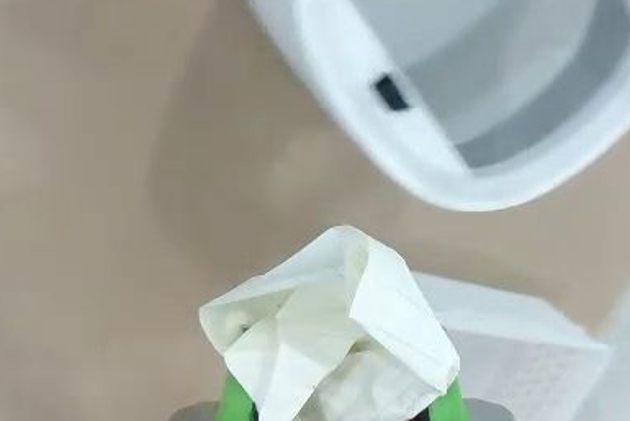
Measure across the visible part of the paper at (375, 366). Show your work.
Actual size ≈ 4.2 cm
Opposite edges: (257, 406), (452, 341)
Size in pixels = √((452 − 257)² + (406 − 341)²) = 206 px
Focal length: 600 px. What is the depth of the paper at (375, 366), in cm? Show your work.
Distance = focal length × actual size ÷ size in pixels = 600 × 4.2 ÷ 206 = 12.2 cm
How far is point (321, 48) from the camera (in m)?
0.155
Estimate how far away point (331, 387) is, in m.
0.119
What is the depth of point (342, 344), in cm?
11.5
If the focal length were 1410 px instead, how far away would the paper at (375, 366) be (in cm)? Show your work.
Distance = focal length × actual size ÷ size in pixels = 1410 × 4.2 ÷ 206 = 28.7 cm
